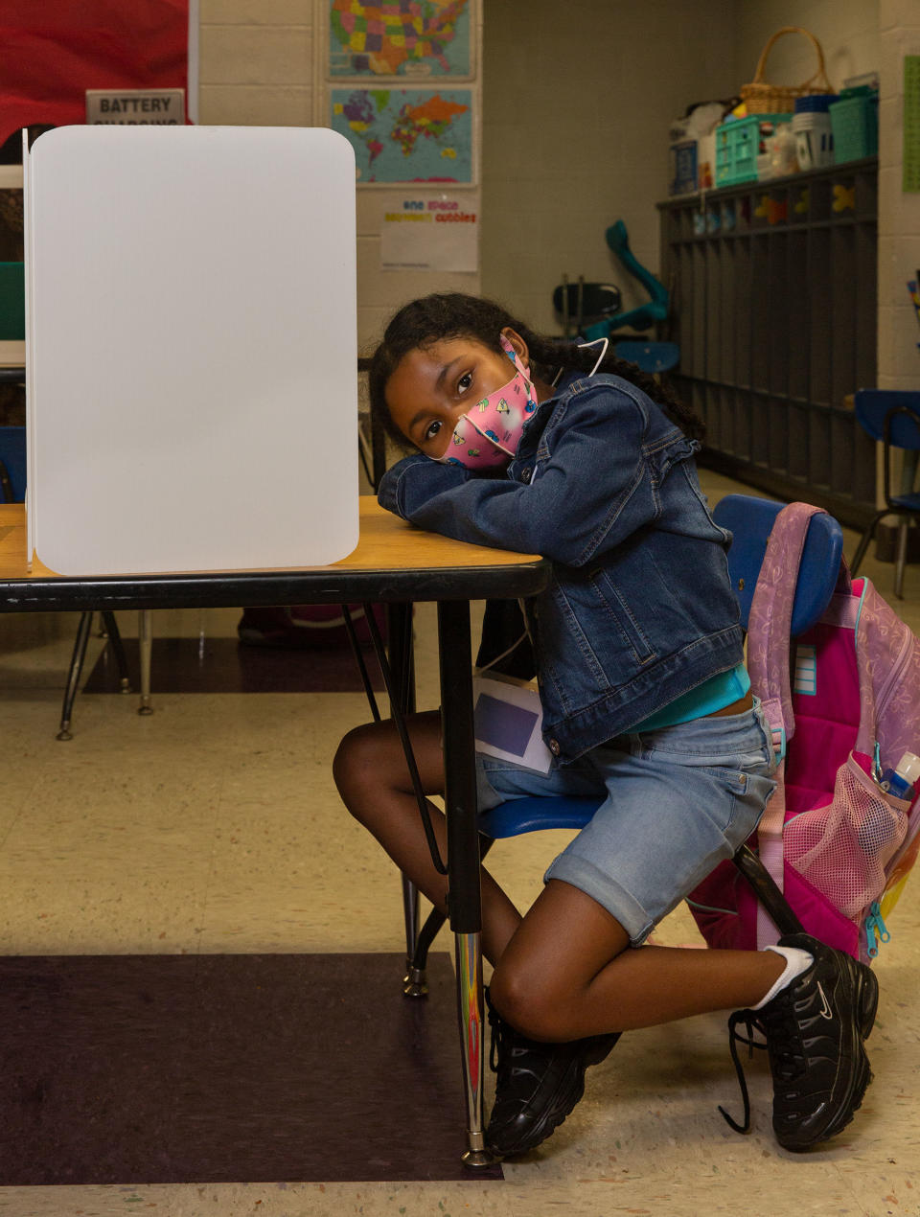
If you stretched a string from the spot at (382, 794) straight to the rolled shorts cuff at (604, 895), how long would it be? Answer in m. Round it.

approx. 0.32 m

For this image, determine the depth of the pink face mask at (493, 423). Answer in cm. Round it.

approx. 237 cm

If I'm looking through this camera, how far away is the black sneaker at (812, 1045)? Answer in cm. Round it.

approx. 242 cm

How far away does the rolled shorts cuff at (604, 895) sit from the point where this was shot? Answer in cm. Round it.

approx. 236 cm

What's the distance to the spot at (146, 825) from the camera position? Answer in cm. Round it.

approx. 330 cm

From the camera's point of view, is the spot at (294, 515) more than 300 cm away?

no

